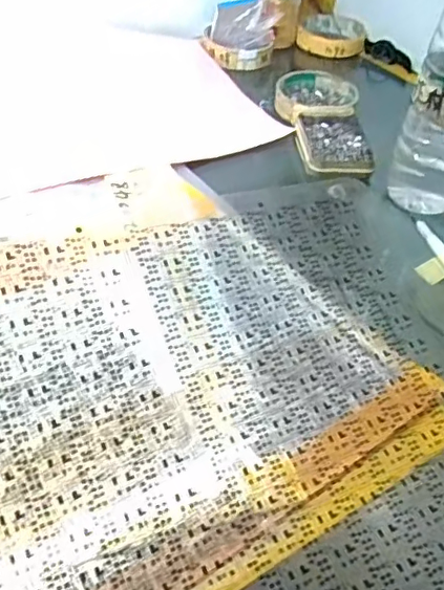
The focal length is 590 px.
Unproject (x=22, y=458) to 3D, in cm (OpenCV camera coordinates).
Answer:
(-7.8, 6.4, 23.0)

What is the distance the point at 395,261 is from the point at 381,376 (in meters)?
0.280

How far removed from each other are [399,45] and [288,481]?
638 mm

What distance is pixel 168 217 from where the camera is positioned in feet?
1.529

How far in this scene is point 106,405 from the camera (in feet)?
0.819

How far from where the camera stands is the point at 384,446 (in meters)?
0.269

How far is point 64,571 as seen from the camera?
0.217 metres

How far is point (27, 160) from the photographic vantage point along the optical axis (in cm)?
49.6

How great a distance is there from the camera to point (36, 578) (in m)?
0.213

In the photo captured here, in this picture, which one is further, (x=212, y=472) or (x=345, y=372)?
(x=345, y=372)

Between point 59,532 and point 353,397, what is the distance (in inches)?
5.68

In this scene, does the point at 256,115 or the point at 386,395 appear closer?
the point at 386,395

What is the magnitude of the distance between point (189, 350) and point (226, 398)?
0.092ft

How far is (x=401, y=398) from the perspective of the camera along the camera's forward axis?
285mm

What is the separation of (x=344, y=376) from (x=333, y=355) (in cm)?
1.2

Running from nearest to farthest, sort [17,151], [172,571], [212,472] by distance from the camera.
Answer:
1. [172,571]
2. [212,472]
3. [17,151]

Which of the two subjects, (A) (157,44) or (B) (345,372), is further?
(A) (157,44)

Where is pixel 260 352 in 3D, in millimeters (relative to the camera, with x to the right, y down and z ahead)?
(19, 28, 282)

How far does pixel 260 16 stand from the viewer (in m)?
0.727

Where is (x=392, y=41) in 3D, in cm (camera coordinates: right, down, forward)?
(20.9, -31.1, 74.0)

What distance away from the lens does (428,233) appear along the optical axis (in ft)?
1.569

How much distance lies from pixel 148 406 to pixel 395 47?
64.3 centimetres

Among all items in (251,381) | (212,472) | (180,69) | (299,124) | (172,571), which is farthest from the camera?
(180,69)
